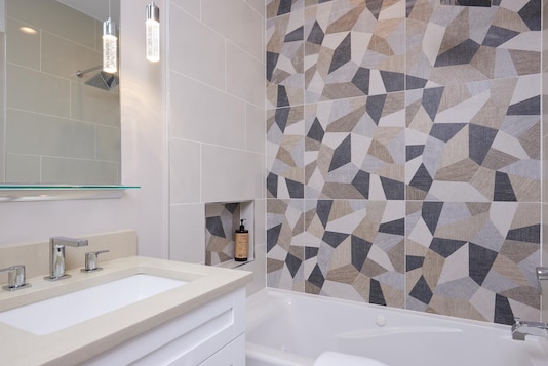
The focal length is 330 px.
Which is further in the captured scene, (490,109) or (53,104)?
(490,109)

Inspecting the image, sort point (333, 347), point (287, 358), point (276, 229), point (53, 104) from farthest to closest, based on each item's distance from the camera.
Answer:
point (276, 229) → point (333, 347) → point (287, 358) → point (53, 104)

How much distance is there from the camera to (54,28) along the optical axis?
1058 millimetres

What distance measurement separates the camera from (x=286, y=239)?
2.10m

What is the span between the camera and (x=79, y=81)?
1128mm

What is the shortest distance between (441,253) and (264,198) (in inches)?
42.6

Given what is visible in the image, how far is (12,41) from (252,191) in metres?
1.34

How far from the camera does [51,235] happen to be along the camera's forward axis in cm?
103

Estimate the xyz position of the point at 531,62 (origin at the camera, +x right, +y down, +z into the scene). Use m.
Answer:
(1.22, -0.58, 1.58)

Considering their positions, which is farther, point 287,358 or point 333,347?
point 333,347

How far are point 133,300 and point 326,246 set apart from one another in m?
1.22

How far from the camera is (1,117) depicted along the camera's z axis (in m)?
0.91

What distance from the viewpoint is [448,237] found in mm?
1701

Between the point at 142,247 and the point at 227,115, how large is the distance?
85 cm

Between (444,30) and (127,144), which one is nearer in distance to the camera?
(127,144)

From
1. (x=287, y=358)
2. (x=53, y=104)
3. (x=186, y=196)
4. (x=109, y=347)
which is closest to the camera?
(x=109, y=347)

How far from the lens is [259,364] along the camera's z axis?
1265 millimetres

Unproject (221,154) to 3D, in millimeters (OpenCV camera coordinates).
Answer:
(-285, -154, 1772)

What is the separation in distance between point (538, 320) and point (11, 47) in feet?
7.66

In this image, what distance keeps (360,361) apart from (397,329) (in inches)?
27.8

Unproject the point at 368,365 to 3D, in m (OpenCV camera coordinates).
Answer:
(0.33, 0.63, 1.11)

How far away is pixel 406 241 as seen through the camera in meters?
1.78

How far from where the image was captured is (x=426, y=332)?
1.66 metres
